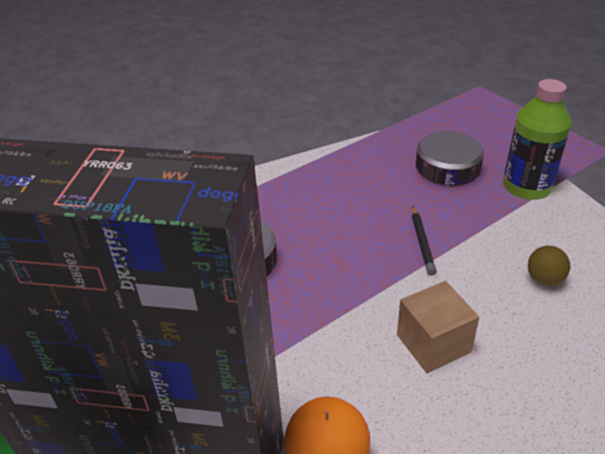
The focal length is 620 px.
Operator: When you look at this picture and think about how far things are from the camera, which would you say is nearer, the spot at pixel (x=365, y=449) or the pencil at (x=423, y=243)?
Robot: The spot at pixel (x=365, y=449).
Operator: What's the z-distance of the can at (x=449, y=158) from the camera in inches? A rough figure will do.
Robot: 30 inches.
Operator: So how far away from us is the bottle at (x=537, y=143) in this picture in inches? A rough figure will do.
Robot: 28 inches.
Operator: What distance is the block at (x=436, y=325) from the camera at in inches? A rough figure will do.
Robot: 21 inches.
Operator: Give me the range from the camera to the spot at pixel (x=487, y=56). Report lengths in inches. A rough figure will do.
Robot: 94 inches.
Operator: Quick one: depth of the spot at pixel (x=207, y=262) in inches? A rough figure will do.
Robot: 12 inches.
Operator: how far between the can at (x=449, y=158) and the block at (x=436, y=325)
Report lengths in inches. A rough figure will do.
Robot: 11 inches.
